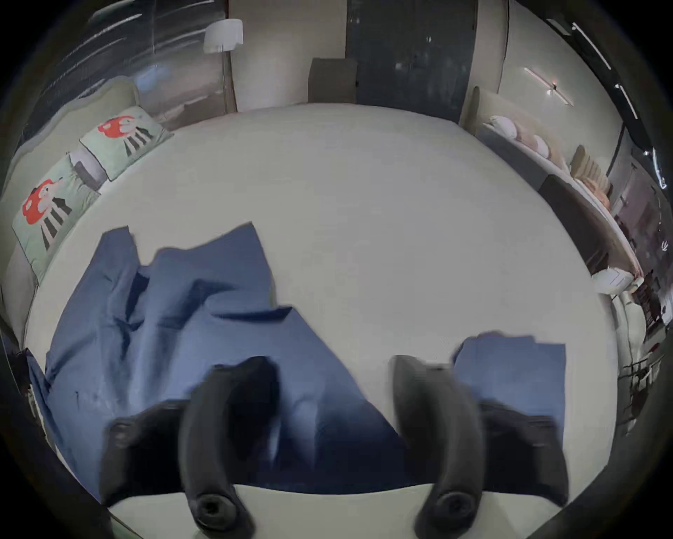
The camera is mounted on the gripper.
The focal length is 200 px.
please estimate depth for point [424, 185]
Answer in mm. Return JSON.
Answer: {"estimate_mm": 241}
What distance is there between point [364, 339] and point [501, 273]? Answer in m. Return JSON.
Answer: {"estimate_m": 0.157}
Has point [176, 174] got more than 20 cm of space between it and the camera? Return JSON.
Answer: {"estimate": true}
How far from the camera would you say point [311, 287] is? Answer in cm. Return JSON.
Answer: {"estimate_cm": 14.3}
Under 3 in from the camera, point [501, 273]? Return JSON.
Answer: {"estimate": false}
